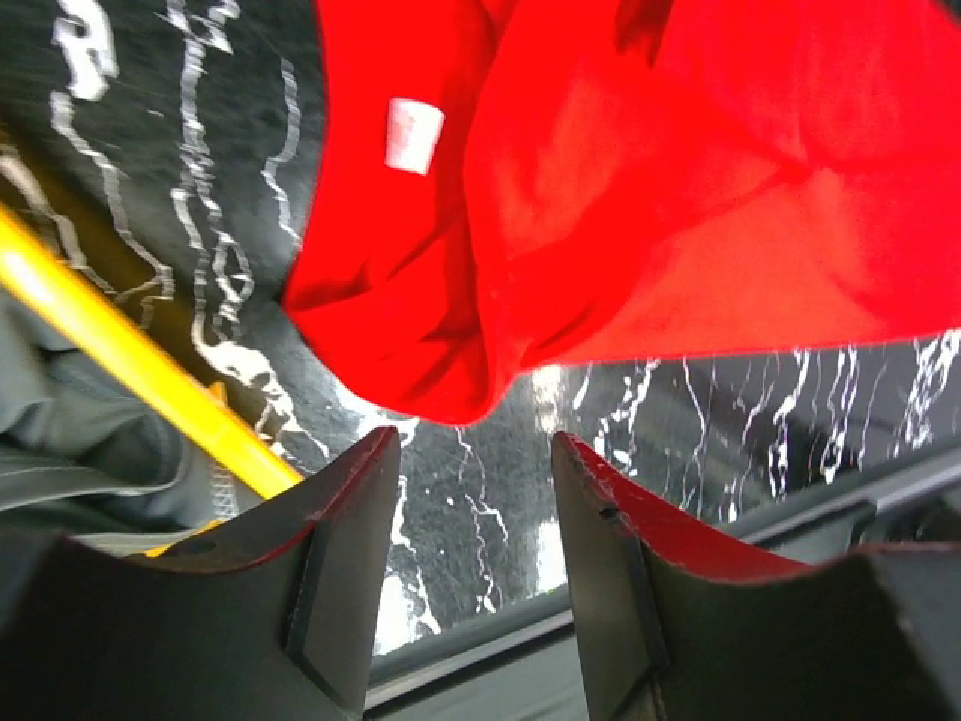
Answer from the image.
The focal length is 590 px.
**Question:** Suppose the image were accidentally flipped left-to-right. On which side of centre would the cloth near (665, 179) then be, left or right?
**Answer:** Left

**Question:** Between saying the cloth near (665, 179) is on the photo's right and saying it is on the photo's left, which is the mistake, the second or the first?
**Answer:** The second

